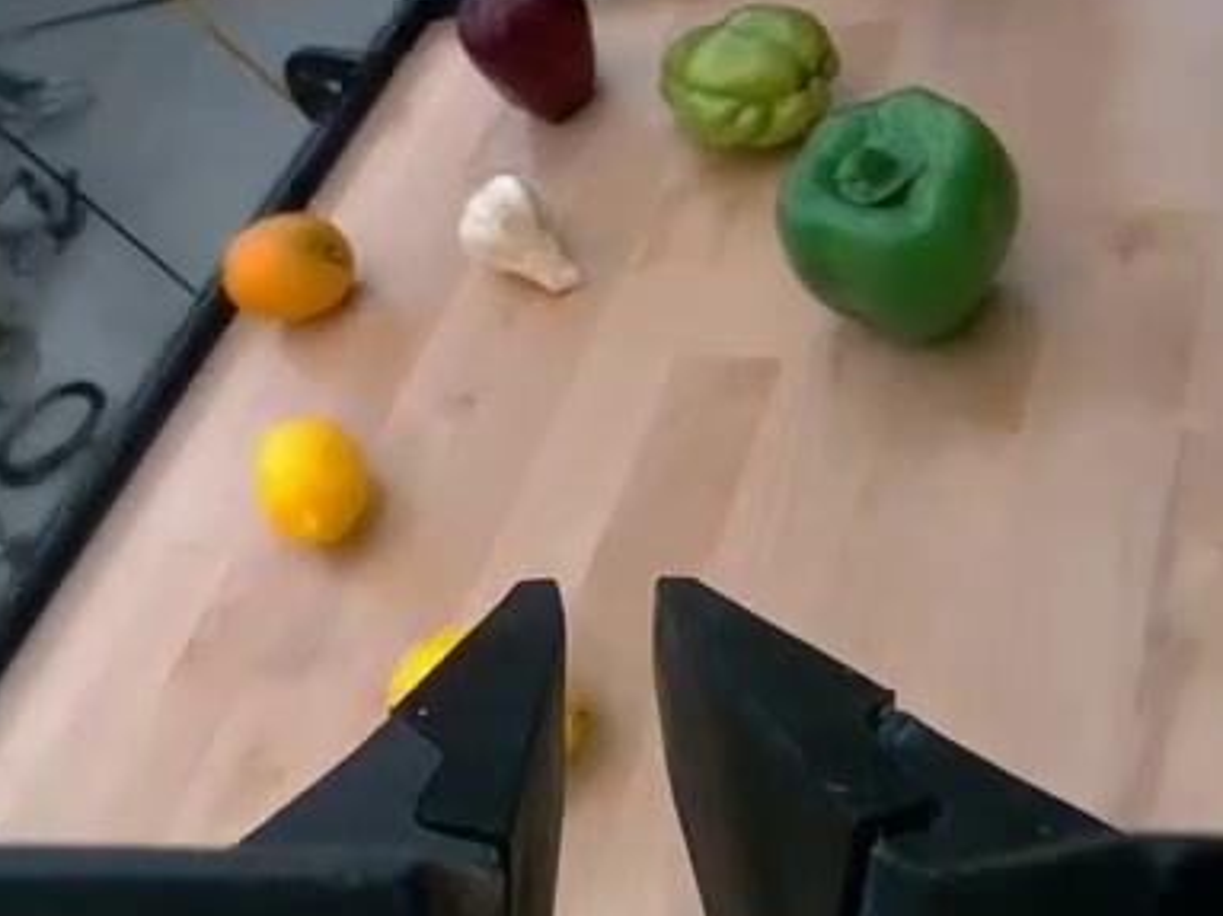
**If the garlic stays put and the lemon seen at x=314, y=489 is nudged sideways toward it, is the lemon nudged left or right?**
right

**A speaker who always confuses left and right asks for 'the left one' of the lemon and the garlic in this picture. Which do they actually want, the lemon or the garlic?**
the garlic

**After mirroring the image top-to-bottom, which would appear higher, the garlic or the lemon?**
the lemon

